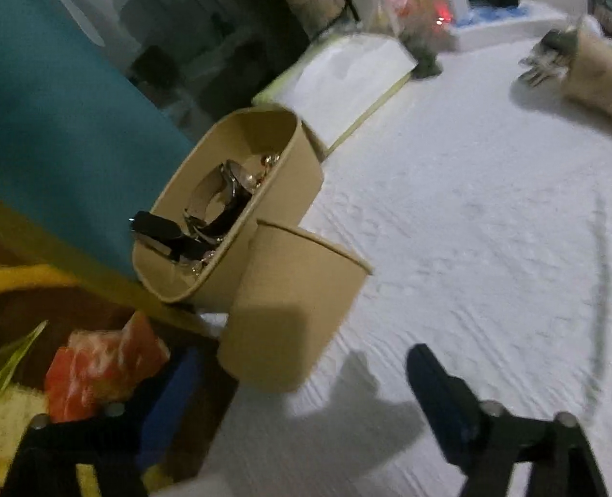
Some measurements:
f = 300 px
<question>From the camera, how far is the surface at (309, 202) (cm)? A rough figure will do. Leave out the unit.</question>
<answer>23</answer>
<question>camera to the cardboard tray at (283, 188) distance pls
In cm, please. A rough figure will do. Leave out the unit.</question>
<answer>20</answer>
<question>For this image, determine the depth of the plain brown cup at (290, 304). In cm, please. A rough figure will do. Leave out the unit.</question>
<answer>15</answer>
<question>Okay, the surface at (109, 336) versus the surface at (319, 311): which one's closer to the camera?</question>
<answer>surface at (109, 336)</answer>
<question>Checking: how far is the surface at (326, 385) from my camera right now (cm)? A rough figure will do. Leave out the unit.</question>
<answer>17</answer>
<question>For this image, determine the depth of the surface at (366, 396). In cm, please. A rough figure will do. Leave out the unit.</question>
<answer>15</answer>
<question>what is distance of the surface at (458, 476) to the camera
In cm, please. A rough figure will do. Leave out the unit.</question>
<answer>11</answer>
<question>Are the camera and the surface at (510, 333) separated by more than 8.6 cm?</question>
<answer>Yep</answer>
